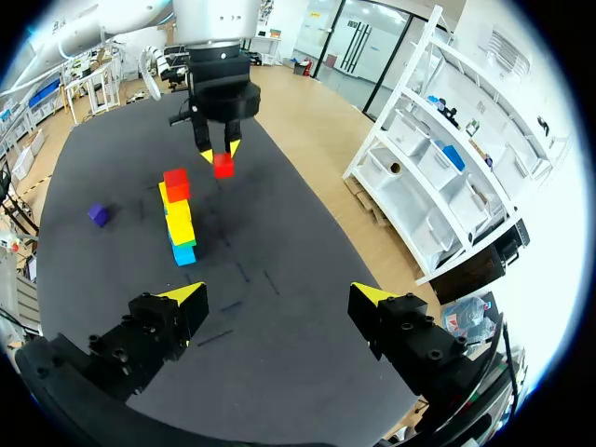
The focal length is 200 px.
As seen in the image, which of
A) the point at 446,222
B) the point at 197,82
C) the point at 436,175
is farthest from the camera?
the point at 446,222

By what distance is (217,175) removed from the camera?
304 millimetres

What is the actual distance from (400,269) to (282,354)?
1368 millimetres

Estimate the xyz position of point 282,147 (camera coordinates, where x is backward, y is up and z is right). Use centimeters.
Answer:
(-166.4, 61.1, -2.5)

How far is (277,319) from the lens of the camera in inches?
10.49

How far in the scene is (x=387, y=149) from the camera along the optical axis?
1.416 meters

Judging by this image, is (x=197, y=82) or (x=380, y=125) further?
(x=380, y=125)

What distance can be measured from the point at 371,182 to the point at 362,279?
1.288m

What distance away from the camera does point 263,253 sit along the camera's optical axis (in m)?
0.322

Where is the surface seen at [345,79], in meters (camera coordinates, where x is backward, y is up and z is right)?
(-2.696, 2.383, 1.033)

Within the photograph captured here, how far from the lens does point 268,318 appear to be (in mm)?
265

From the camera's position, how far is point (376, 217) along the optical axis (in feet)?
4.701

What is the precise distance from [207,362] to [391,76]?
337.0 centimetres

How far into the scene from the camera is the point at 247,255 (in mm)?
312

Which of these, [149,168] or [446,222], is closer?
[149,168]

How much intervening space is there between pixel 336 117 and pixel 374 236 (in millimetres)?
1742

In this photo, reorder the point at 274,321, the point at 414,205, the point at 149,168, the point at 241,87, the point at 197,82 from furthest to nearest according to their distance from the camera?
the point at 414,205, the point at 149,168, the point at 274,321, the point at 241,87, the point at 197,82

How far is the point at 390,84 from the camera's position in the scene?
2.134 m

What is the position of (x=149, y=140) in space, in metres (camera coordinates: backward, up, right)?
(-0.398, 0.202, -0.357)

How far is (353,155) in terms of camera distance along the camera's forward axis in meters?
1.904

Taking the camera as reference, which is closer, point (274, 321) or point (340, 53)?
point (274, 321)

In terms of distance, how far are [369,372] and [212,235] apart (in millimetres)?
366

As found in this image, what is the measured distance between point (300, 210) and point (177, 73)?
0.322 metres
